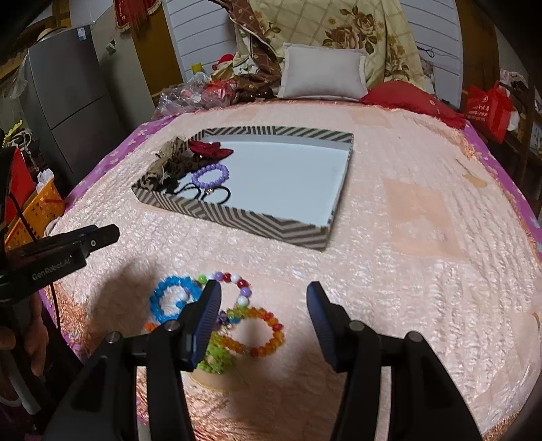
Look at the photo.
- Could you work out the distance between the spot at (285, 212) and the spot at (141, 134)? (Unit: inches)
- 30.6 in
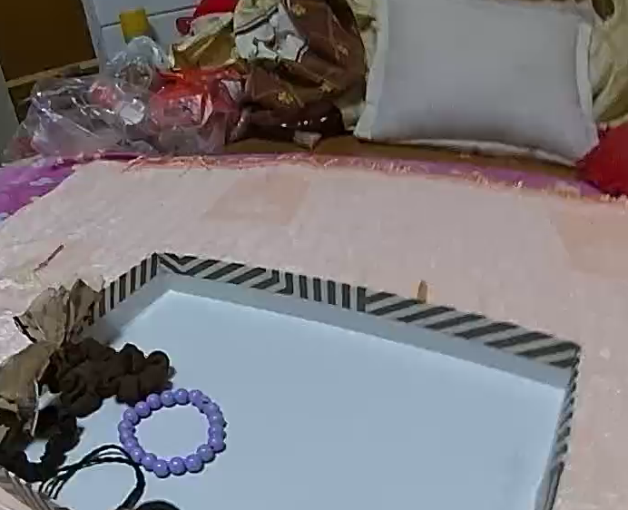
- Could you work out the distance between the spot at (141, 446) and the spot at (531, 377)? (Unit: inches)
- 9.7 in
